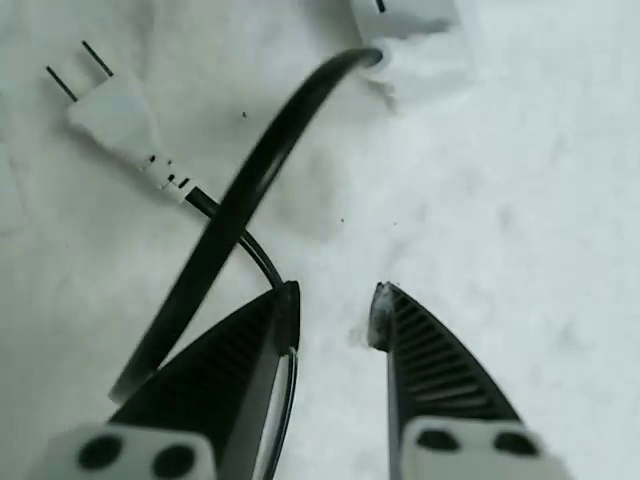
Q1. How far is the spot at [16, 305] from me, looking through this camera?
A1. 14.8 centimetres

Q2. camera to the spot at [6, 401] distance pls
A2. 15.2 centimetres

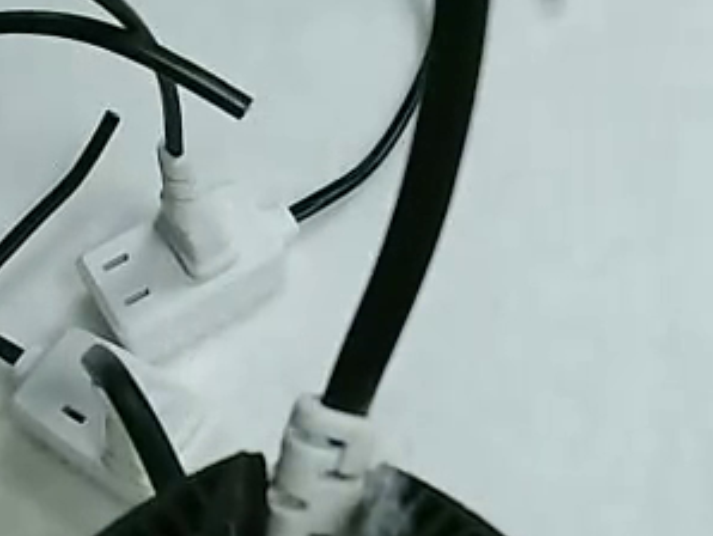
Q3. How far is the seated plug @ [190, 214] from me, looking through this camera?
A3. 25.6 centimetres

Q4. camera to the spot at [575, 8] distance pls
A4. 32.8 centimetres

